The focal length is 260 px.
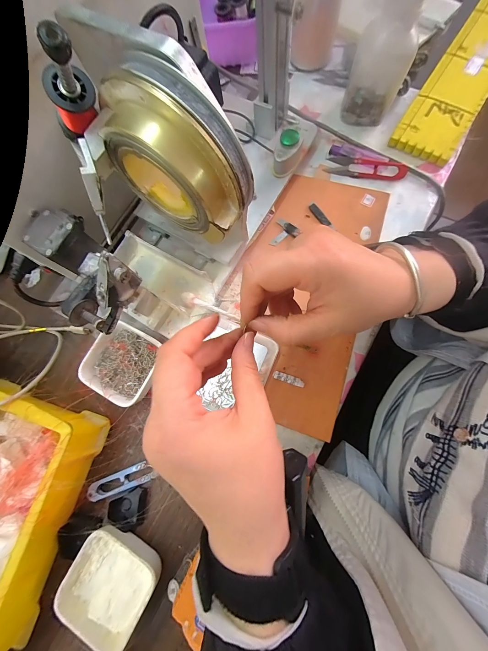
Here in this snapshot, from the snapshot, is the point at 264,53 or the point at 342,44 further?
the point at 342,44

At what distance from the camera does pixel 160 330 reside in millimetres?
305

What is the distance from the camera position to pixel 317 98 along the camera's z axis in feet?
1.25

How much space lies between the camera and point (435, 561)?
16.7 centimetres

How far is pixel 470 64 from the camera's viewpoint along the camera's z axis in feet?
1.17

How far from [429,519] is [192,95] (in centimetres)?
31.9

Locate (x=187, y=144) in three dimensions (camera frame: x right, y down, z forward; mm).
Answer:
(-36, -114, 162)

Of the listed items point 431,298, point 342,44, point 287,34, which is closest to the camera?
point 431,298

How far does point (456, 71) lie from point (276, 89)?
0.27 m

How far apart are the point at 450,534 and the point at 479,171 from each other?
6.281 feet

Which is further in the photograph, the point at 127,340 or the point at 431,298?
the point at 127,340

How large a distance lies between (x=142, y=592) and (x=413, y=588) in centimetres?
24.4

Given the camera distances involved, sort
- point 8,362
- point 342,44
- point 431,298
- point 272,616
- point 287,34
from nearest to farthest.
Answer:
point 272,616 < point 431,298 < point 287,34 < point 8,362 < point 342,44

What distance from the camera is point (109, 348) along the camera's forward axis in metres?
0.31

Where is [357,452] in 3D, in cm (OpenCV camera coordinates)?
(14.7, 16.5, 33.2)

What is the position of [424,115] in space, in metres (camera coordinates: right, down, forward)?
(0.243, -0.284, 0.345)

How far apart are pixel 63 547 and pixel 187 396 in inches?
11.29

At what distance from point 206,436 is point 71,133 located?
22.8cm

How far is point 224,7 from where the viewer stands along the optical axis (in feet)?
1.29

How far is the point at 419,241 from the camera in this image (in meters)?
0.20

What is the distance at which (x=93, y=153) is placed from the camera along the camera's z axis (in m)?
0.17

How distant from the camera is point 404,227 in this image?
1.070 feet

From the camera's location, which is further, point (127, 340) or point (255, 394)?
point (127, 340)
